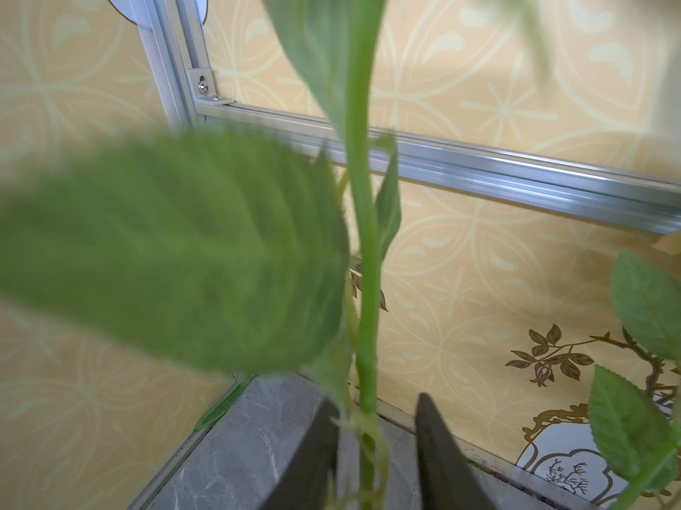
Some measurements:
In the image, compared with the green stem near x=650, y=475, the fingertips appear higher.
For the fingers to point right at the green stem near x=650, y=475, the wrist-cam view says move down.
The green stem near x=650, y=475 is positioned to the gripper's right.
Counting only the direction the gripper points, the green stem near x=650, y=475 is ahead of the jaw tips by 12 mm.
